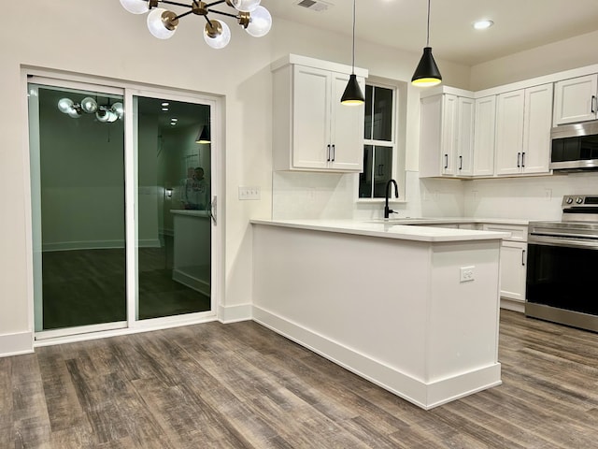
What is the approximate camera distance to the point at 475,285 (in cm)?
259

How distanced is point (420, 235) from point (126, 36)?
9.02 ft

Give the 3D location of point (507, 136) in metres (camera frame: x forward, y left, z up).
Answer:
(4.93, -2.31, 0.98)

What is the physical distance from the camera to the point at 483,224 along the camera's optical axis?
493 centimetres

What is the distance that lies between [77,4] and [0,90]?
33.3 inches

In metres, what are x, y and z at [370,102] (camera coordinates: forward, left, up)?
(5.07, -0.81, 1.39)

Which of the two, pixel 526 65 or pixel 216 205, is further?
pixel 526 65

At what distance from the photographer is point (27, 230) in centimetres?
326

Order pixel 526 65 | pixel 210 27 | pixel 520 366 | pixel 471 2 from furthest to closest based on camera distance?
pixel 526 65
pixel 471 2
pixel 520 366
pixel 210 27

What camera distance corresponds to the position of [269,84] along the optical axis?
4234mm

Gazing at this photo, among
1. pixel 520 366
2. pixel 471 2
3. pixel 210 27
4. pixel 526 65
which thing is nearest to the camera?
pixel 210 27

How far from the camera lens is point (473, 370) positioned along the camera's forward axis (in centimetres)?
262

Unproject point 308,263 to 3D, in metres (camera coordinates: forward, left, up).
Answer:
(3.44, -0.08, -0.30)

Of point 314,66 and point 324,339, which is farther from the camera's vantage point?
point 314,66

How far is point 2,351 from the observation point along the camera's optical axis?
314cm

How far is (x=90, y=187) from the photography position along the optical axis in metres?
3.56

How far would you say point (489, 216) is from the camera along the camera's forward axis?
548cm

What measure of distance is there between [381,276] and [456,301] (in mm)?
447

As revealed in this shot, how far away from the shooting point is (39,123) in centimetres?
333

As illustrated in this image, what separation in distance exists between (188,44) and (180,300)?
2.24 m

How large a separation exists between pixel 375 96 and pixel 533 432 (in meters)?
3.85

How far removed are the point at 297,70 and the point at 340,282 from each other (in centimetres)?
199

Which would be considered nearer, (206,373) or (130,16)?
(206,373)
